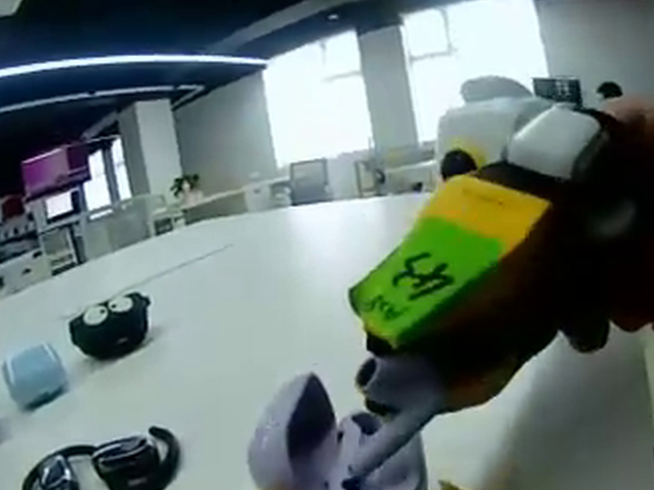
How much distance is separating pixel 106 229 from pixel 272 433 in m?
2.58

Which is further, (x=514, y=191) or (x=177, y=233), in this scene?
(x=177, y=233)

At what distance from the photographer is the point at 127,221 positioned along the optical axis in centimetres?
230.3

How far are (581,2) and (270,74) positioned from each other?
14.025 ft

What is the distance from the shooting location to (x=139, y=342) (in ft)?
1.03

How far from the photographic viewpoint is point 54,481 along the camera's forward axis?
0.452 ft

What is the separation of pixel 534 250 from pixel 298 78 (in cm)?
600.2

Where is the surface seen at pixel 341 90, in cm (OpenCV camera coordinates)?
(15.6, -204.1, 526.4)

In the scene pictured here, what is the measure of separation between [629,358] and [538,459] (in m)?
0.09

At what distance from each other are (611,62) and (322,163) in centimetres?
335.5

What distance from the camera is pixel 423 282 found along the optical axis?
0.255 feet

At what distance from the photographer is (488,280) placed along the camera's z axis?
3.01 inches

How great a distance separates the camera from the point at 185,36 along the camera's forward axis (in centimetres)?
437.9

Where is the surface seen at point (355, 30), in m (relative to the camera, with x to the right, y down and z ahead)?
(0.300, -2.791, 4.933)

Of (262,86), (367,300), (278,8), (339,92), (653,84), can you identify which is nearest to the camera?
(367,300)

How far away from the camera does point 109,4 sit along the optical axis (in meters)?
3.01

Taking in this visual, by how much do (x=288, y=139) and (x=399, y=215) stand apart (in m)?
5.40

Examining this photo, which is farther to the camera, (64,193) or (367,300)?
(64,193)

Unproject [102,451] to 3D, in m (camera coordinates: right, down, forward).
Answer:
(-0.105, 0.088, 0.153)

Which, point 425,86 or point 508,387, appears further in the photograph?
point 425,86

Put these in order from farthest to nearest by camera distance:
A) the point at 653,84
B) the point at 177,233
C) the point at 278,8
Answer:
the point at 278,8, the point at 653,84, the point at 177,233

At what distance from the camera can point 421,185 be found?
2538 mm

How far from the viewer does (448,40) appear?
171.80 inches
